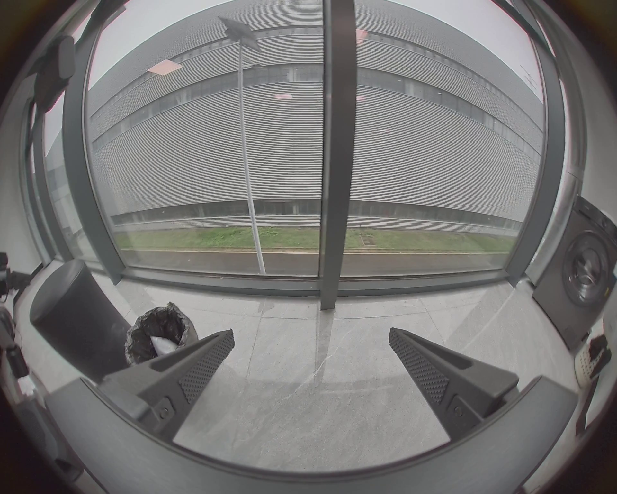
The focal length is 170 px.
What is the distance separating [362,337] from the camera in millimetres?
604

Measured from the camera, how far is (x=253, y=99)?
0.432 meters

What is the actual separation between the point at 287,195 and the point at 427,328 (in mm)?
830

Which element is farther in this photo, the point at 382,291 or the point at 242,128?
the point at 382,291

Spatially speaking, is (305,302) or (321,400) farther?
(305,302)

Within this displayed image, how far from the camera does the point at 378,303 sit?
2.431 feet

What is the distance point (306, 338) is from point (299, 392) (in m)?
0.205

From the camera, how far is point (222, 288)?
772 millimetres

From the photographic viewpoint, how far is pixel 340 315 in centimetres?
69.7

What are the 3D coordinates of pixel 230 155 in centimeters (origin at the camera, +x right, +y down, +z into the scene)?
(-28.9, -35.0, 54.4)

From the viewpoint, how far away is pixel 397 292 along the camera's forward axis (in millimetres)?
765

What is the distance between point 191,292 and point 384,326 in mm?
976

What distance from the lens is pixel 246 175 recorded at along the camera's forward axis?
58.8 centimetres

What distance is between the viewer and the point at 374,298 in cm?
76.7

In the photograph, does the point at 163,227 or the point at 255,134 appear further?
the point at 163,227

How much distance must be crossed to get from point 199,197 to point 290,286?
1.914ft

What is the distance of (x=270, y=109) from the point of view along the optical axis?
1.491ft

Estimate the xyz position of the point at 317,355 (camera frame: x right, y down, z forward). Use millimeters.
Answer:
(34, 392, 549)

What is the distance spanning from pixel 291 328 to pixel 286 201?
0.515 metres

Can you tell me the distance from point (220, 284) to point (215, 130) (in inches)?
27.24

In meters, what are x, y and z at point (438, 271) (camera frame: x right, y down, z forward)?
(0.764, 0.129, 0.811)
